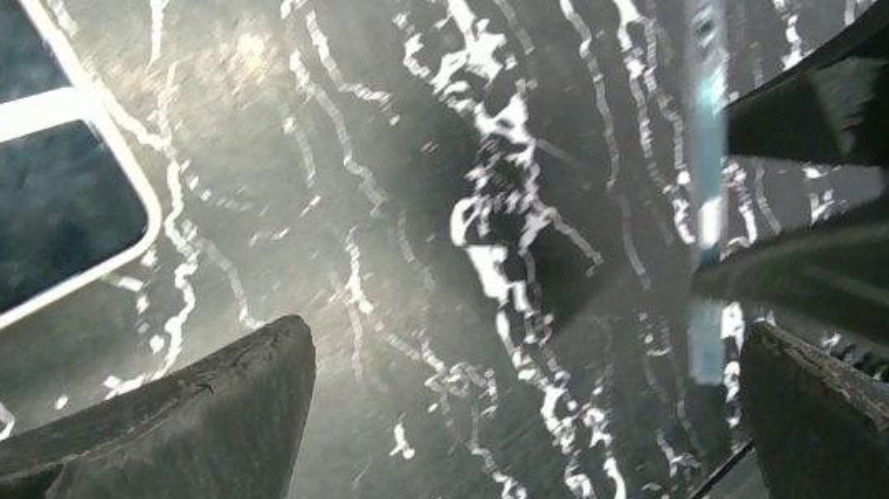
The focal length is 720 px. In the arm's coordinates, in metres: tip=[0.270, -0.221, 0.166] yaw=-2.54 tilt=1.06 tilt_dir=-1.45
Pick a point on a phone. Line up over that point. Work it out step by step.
Phone: pixel (0, 195)
Where the gripper would land: (270, 294)
Gap right in the picture ~ -0.081 m
Gap up in the picture ~ 0.032 m
Picture right, in the arm's axes = (cos(yaw), sin(yaw)) = (cos(-2.54), sin(-2.54)) = (-0.824, -0.566)
Picture up, in the arm's axes = (-sin(yaw), cos(yaw)) = (0.566, -0.824)
Move = gap right * picture right + gap up * picture up = -0.081 * (-0.824, -0.566) + 0.032 * (0.566, -0.824) = (0.085, 0.019) m
New position = tip + move = (0.270, -0.221) + (0.085, 0.019) = (0.355, -0.202) m
Length of the move = sqrt(0.085**2 + 0.019**2) = 0.087 m
Lined up before the move (within 0.02 m)? 0.087 >= 0.02, so no
